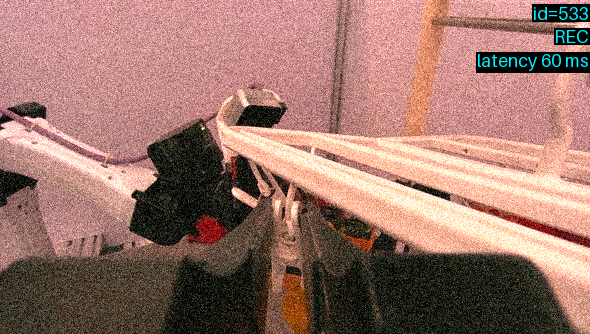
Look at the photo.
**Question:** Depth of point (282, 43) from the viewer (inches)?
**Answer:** about 31.9 inches

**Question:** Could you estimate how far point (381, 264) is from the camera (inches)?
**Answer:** about 1.3 inches

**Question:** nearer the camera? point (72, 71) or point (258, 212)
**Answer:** point (258, 212)

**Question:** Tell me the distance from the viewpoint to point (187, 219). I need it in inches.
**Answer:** about 13.8 inches

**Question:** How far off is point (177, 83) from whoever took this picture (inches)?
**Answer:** about 29.5 inches

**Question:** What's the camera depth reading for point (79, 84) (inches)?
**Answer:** about 26.3 inches

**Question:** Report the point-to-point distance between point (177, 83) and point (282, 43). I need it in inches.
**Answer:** about 11.7 inches

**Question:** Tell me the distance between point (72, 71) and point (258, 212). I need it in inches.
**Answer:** about 29.2 inches

